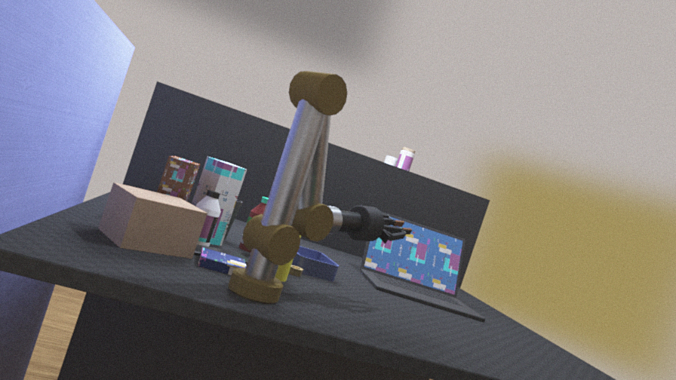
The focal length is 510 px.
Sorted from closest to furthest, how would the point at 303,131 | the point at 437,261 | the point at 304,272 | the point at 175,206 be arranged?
the point at 303,131 → the point at 175,206 → the point at 304,272 → the point at 437,261

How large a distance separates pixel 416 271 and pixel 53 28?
118.2cm

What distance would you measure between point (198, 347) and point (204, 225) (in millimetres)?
904

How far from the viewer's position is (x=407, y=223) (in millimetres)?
1681

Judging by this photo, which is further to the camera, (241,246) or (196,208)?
(241,246)

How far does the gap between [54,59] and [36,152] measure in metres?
0.22

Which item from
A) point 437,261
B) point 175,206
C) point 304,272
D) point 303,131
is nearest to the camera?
point 303,131

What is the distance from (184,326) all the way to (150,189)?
514 mm

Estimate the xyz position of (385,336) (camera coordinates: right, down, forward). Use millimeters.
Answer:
(86, 266, 923)

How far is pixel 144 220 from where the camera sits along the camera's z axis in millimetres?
937

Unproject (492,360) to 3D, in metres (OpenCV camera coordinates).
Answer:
(0.309, 0.341, 1.020)

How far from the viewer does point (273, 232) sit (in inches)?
33.86

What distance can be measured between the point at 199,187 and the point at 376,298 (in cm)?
51.2

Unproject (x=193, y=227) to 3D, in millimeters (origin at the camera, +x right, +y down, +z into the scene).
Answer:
(-286, 74, 1007)

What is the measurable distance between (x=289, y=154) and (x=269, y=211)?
0.10 m

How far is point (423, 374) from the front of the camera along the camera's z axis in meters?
0.86

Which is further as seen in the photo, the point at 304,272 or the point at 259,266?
the point at 304,272

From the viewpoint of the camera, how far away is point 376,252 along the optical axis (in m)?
1.62

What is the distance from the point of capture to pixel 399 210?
2002 millimetres

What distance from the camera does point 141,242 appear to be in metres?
0.94

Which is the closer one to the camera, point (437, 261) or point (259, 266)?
point (259, 266)

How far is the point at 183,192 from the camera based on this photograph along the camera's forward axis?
1146 mm

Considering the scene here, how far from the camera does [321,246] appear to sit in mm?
1900
